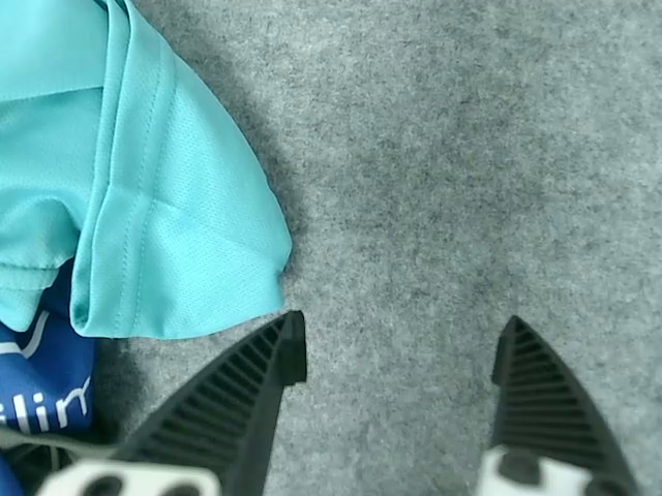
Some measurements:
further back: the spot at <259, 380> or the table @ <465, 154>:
the table @ <465, 154>
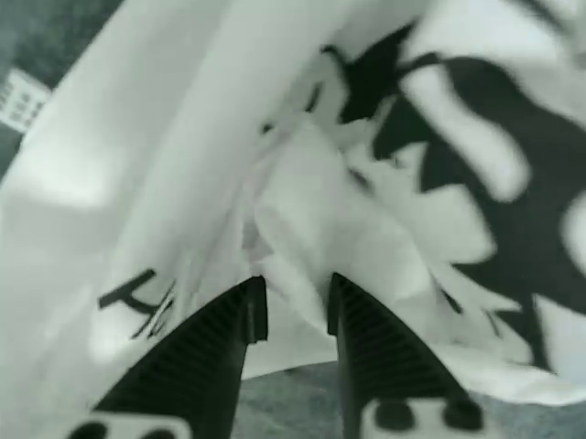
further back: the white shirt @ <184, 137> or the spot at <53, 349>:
the spot at <53, 349>
